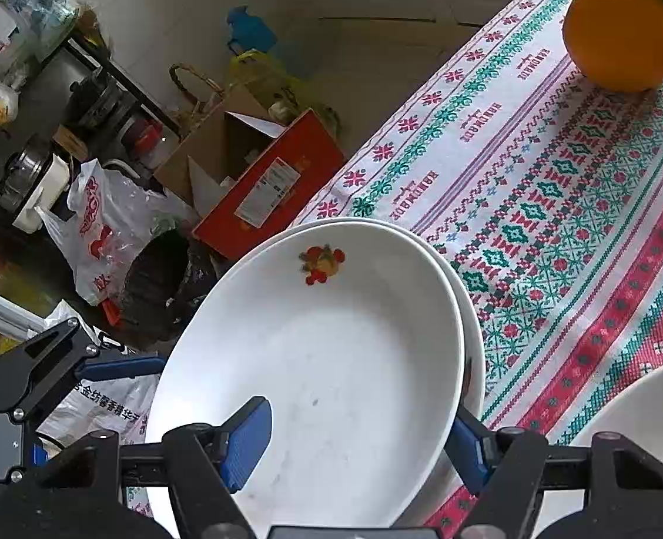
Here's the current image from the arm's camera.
Point column 552, row 466 has a depth from the camera of 3.1 in.
Seen from the camera, point column 52, row 43 lies further off than point column 618, row 199 by about 25.8 in.
Looking through the camera, point column 393, row 99 is about 47.0 in away.
In the comparison between point column 502, row 139 and point column 357, row 147, the closer to the camera is point column 502, row 139.
Point column 231, row 448 has a depth from the camera of 3.9 in.
The Euclidean distance from point column 357, row 147 to point column 231, row 448 measures 44.3 in.
